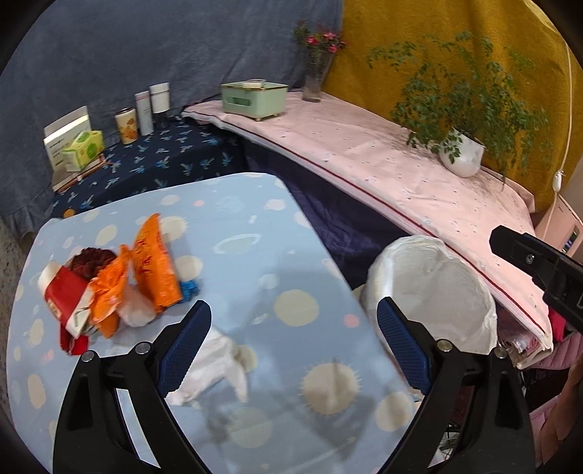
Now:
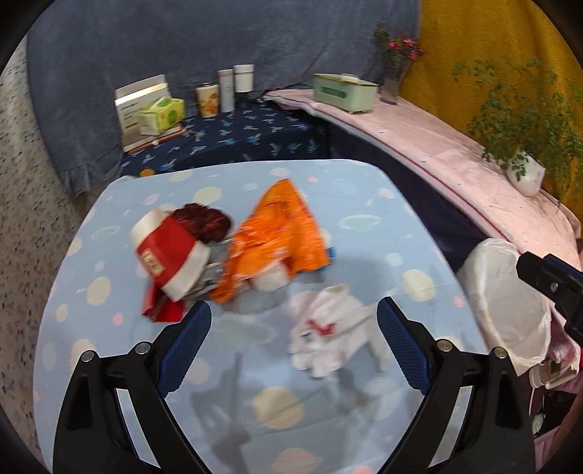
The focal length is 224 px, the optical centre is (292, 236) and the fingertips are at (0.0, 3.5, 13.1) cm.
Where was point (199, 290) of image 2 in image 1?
[91, 328]
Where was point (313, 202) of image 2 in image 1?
[193, 229]
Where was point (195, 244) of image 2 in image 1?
[86, 287]
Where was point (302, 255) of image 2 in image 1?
[158, 292]
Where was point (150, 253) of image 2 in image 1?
[51, 301]
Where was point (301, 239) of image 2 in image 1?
[157, 277]
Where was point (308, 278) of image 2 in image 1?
[176, 310]
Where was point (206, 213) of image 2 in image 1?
[99, 255]
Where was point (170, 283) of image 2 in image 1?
[68, 325]
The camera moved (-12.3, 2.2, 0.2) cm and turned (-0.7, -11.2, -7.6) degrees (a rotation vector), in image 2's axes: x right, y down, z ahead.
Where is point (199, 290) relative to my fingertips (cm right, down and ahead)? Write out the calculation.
Same point in image 1: (91, 328)
Lens distortion: too large to triangulate
Estimated depth ≈ 21.8 cm
Right of the camera ≈ -9.8 cm
Down from the camera ≈ 5.7 cm
Offset = (right, down, depth) − fingertips = (-9.8, 5.7, 21.8) − (0.0, 3.5, 13.1) = (-9.8, 2.2, 8.7) cm
Between the fingers? no
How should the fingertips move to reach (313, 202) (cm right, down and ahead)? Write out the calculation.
Same point in image 1: (193, 229)
Lens distortion: too large to triangulate
Estimated depth ≈ 36.1 cm
Right of the camera ≈ 3.5 cm
Down from the camera ≈ -5.6 cm
Offset = (right, down, depth) − fingertips = (3.5, -5.6, 36.1) − (0.0, 3.5, 13.1) = (3.5, -9.1, 23.0) cm
Between the fingers? no
